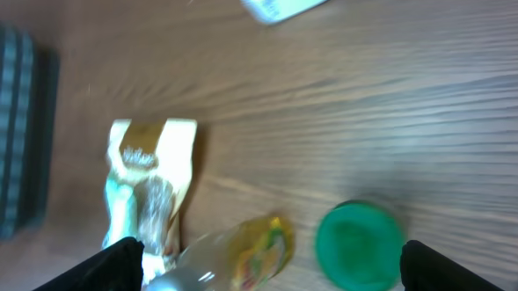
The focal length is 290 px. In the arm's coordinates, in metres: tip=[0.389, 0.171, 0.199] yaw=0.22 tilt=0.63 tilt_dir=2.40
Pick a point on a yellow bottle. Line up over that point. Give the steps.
Yellow bottle: at (227, 264)
Where the gripper would land: (344, 208)
Offset right in the picture ≈ -0.078 m
Offset up in the picture ≈ -0.040 m
Picture right, in the arm's axes = (cos(yaw), sin(yaw)) = (cos(0.22), sin(0.22)) = (0.976, 0.218)
Picture up, in the arm's axes = (-sin(yaw), cos(yaw)) = (-0.218, 0.976)
Move = offset right × picture right + offset up × picture up = -0.078 × (0.976, 0.218) + (-0.040) × (-0.218, 0.976) = (-0.067, -0.056) m
Target = tip + move = (0.389, 0.171) + (-0.067, -0.056) = (0.322, 0.115) m
Distance to move = √((-0.067)² + (-0.056)²) = 0.087 m
Lined up before moving (within 0.02 m)? 0.087 ≥ 0.02, so no
